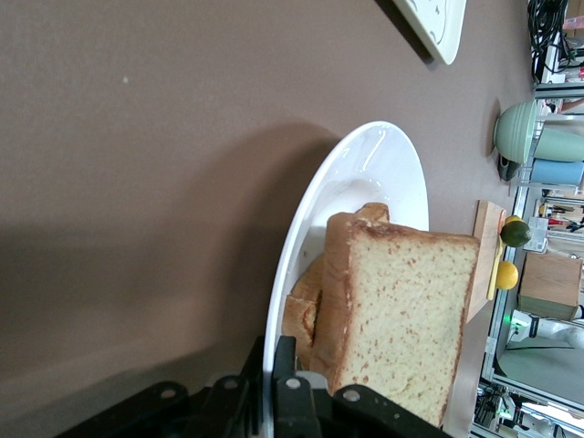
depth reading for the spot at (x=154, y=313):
13 cm
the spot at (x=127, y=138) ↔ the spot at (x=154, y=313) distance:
6 cm
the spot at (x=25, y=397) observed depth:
10 cm
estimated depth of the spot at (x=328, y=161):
15 cm
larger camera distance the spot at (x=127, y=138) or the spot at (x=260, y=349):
The spot at (x=260, y=349)
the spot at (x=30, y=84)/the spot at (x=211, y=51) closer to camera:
The spot at (x=30, y=84)
